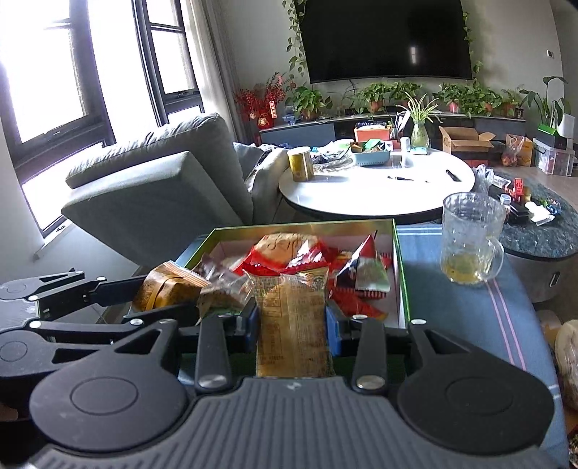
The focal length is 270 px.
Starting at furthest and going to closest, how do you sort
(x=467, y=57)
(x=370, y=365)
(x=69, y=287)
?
(x=467, y=57)
(x=69, y=287)
(x=370, y=365)

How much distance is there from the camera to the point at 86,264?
0.960 meters

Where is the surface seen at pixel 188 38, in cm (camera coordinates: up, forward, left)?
(171.8, 167.9, 88.8)

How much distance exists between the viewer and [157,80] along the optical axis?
1.500 meters

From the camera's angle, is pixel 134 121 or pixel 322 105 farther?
pixel 322 105

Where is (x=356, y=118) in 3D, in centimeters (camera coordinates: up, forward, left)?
(103.8, 209.3, -54.4)

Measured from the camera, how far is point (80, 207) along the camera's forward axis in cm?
59.3

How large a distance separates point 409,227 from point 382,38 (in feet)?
7.453

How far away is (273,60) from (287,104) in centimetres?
46.3

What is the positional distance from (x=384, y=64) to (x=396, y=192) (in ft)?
6.190

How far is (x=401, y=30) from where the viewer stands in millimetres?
1674

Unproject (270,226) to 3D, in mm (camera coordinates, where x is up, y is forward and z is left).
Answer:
(20, 387, 32)

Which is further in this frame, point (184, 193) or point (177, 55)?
point (177, 55)

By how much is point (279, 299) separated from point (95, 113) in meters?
1.554

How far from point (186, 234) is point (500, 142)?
255.8 centimetres

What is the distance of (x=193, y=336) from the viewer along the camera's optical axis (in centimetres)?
8.5

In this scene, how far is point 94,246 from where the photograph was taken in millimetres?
1023

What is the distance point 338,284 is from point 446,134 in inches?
82.98

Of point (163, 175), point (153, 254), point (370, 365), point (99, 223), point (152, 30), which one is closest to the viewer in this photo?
point (370, 365)

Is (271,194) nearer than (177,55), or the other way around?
(271,194)

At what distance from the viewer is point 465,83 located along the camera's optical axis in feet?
5.984

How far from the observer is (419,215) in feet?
2.142

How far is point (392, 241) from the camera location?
34.2 centimetres
